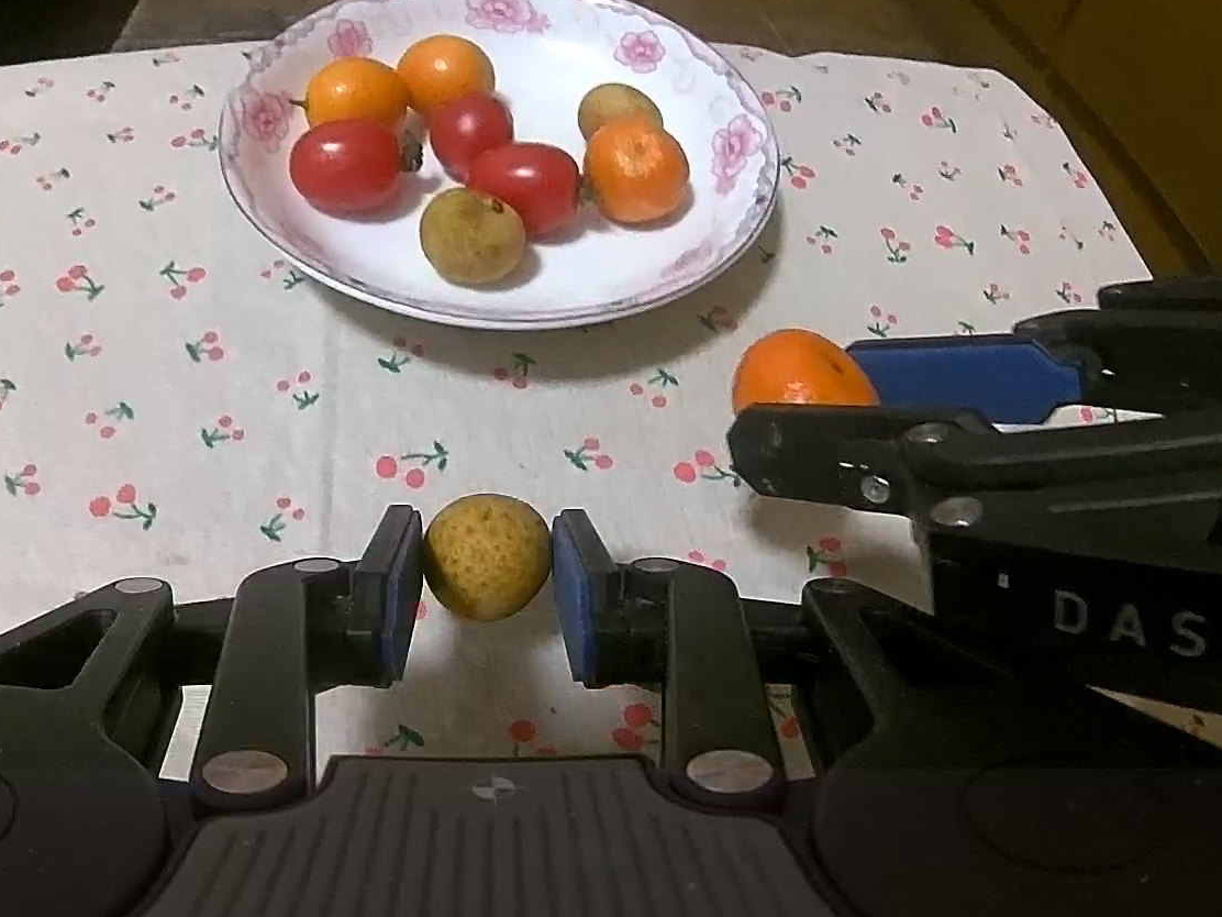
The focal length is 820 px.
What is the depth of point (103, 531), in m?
0.198
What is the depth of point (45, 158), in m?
0.287
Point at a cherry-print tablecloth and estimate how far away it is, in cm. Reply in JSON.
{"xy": [1, 369], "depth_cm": 22.6}
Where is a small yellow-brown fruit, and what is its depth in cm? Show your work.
Position in the image: (487, 556)
Edges: (487, 494), (487, 621)
Span in pixels = 621 - 494 = 127 px
Physical span: about 2.4 cm
Depth = focal length * physical span / span in pixels = 820 * 2.4 / 127 = 15.5 cm
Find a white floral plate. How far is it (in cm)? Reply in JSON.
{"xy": [737, 150], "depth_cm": 27.0}
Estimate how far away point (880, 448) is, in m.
0.128
